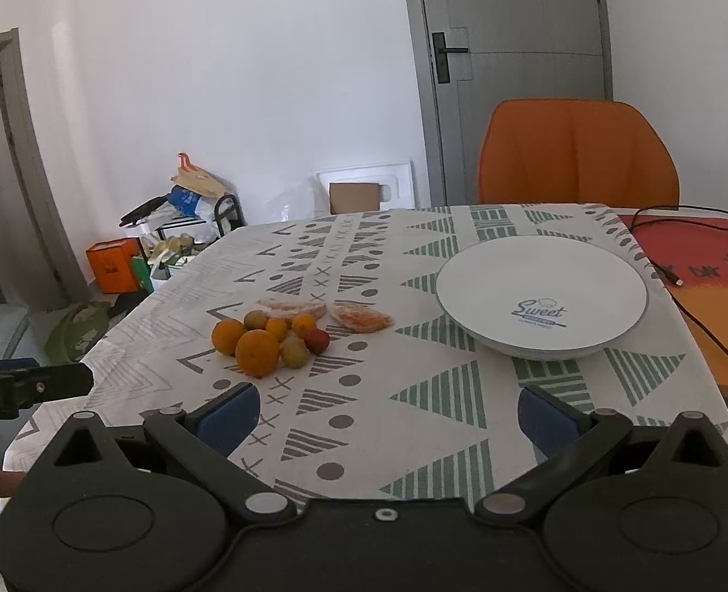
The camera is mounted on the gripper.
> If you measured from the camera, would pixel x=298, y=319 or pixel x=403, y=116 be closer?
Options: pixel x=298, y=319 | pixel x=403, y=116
pixel x=298, y=319
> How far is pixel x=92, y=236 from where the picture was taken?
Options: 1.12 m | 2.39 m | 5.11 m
2.39 m
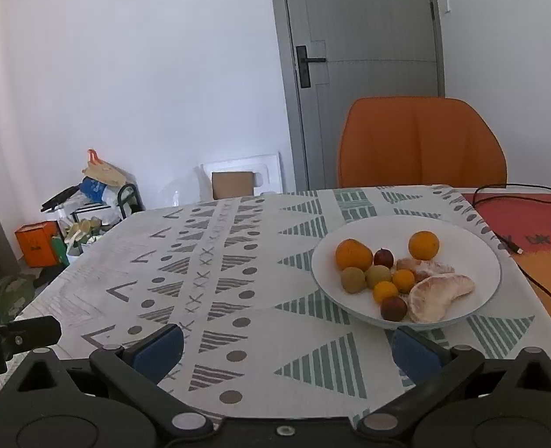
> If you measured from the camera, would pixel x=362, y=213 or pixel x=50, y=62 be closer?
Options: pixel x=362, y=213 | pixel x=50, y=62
pixel x=362, y=213
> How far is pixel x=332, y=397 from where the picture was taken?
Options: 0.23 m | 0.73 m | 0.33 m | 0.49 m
0.23 m
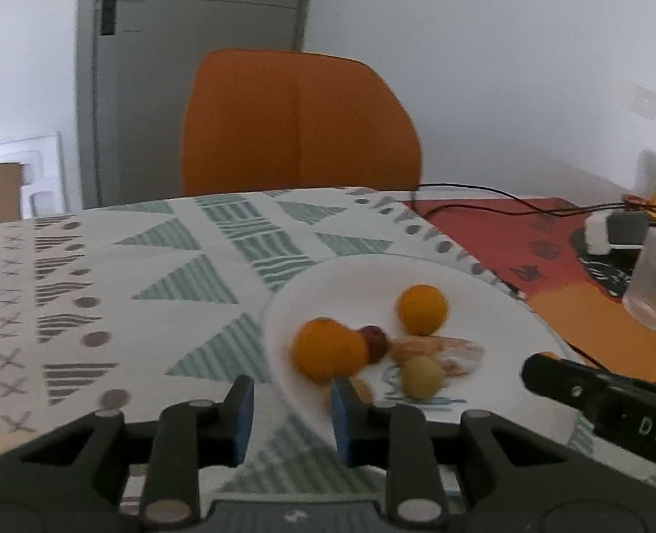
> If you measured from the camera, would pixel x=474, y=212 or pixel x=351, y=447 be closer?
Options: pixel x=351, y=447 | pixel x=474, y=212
pixel x=351, y=447
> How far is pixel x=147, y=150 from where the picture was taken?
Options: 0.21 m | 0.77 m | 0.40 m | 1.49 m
1.49 m
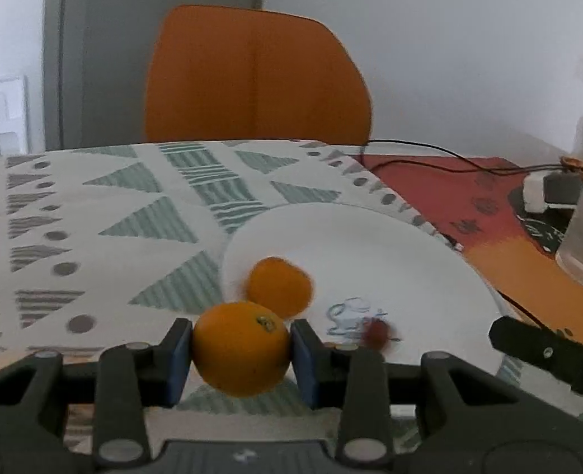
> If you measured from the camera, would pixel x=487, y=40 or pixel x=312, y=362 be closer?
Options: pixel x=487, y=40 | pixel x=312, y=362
pixel x=312, y=362
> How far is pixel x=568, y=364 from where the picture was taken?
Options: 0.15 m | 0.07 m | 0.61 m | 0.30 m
0.15 m
